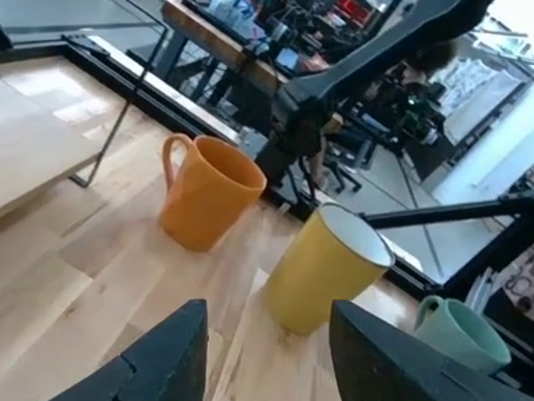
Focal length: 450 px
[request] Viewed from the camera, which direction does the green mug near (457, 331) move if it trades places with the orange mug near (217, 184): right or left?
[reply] left
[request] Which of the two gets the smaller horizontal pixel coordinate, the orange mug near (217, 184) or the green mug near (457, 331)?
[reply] the orange mug
